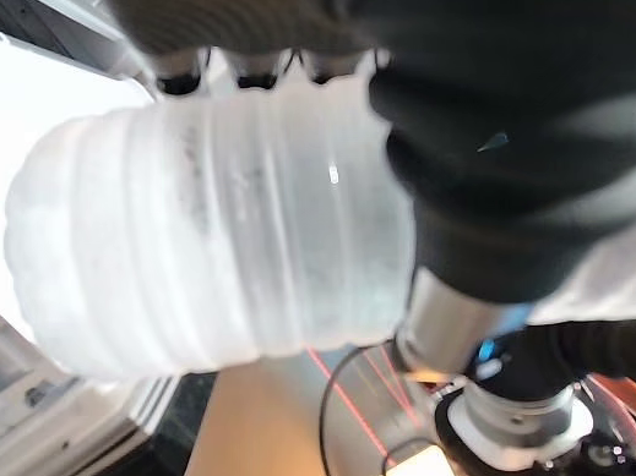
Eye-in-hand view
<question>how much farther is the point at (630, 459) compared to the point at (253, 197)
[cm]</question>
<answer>11.2 cm.</answer>
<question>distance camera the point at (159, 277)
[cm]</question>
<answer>9.1 cm.</answer>
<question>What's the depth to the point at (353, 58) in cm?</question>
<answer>10.1 cm.</answer>
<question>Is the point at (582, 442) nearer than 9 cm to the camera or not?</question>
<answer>No.</answer>
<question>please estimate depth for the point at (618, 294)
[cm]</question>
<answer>10.4 cm.</answer>
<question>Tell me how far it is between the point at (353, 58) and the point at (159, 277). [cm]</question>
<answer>7.2 cm.</answer>
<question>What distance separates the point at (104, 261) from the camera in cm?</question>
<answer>9.1 cm.</answer>
